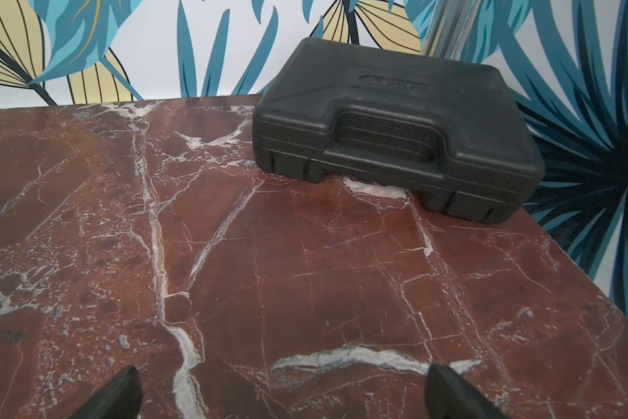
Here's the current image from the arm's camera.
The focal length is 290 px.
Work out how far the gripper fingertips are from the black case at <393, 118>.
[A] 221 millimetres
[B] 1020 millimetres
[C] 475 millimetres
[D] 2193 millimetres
[A]
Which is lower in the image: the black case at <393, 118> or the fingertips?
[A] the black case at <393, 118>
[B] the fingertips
[B]
